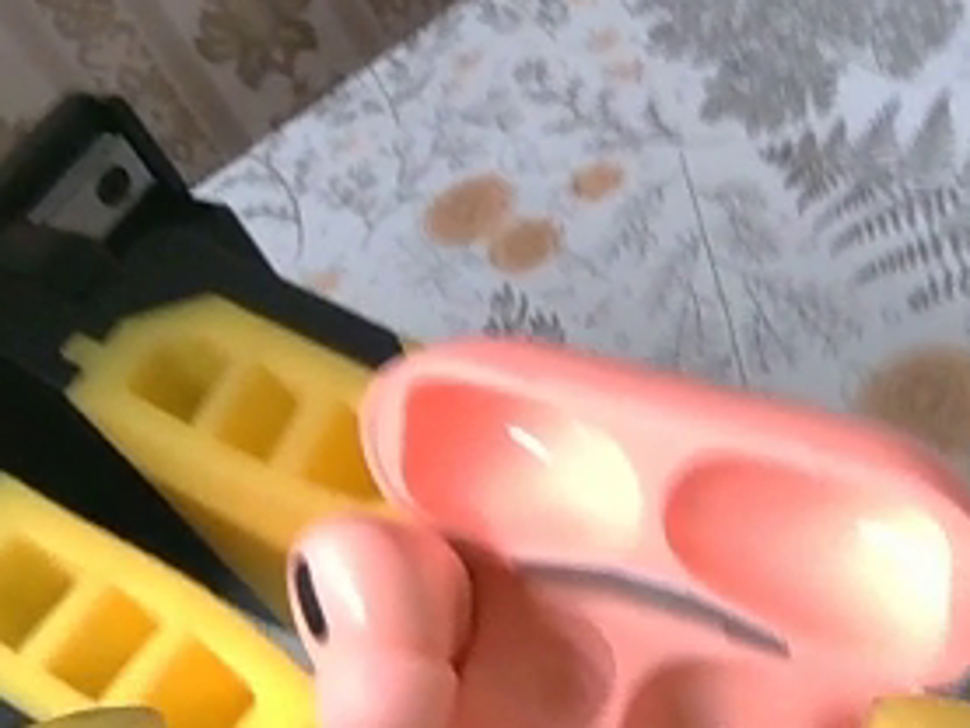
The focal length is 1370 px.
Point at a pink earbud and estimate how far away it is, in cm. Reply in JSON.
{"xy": [376, 586], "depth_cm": 12.1}
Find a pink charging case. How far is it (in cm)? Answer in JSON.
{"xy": [635, 596], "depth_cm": 12.5}
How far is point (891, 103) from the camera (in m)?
0.499
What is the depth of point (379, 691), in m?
0.118
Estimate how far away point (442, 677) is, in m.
0.120
